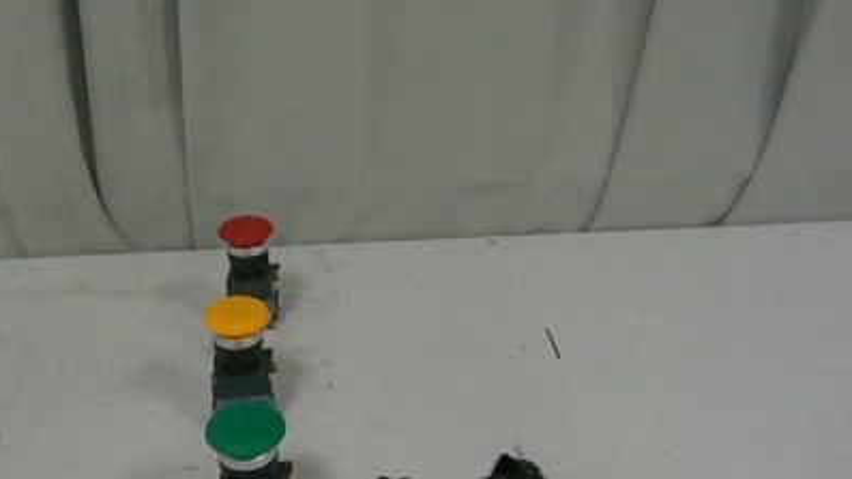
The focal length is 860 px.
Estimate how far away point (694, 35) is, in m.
0.625
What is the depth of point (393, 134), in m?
0.659
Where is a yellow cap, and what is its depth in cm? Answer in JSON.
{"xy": [234, 316], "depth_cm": 49.0}
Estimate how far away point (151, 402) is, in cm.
54.8
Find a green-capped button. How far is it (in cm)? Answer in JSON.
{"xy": [243, 430], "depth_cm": 40.4}
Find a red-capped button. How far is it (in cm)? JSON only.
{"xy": [243, 230], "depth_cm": 58.7}
